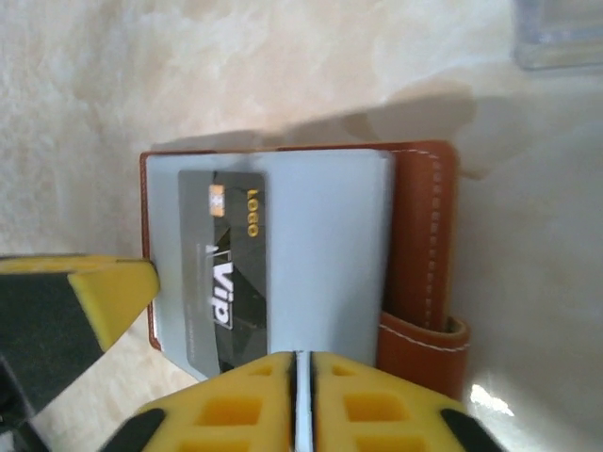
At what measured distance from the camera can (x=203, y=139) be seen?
164 millimetres

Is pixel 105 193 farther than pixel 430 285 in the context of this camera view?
Yes

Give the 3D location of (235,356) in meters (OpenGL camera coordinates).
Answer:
(-0.024, -0.046, -0.135)

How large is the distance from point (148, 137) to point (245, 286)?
0.11 m

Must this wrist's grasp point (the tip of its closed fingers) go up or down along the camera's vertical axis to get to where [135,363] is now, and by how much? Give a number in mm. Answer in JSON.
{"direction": "down", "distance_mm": 45}

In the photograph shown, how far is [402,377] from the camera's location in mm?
90

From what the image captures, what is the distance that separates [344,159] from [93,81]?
0.21m

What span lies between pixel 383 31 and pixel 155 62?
12.5 centimetres

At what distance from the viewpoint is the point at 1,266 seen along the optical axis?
152 mm

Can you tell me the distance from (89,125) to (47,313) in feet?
0.48

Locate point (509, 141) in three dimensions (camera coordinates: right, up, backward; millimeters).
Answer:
(51, 22, -90)

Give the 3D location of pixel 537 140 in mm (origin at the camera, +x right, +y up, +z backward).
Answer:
(56, 21, -87)

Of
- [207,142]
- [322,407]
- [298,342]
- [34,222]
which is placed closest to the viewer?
[322,407]

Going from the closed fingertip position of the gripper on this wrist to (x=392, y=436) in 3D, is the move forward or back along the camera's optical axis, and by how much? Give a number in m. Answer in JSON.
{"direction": "back", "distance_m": 0.036}

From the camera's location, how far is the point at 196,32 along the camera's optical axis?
0.530 feet

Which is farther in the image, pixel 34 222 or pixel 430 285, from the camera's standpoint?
pixel 34 222

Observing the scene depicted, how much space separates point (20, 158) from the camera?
328 millimetres

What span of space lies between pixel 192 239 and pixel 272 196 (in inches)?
2.03

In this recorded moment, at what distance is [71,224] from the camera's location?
26.6cm

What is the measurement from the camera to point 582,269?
83 millimetres

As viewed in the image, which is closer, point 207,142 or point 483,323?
point 483,323

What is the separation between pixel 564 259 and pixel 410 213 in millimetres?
36

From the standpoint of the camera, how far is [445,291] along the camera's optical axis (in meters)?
0.09

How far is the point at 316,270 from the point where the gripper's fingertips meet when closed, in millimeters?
26

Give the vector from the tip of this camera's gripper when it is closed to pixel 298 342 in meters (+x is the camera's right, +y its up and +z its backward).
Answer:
(-0.002, 0.002, -0.018)

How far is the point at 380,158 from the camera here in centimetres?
8.8

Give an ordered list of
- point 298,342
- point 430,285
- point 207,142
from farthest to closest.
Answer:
point 207,142 > point 298,342 > point 430,285
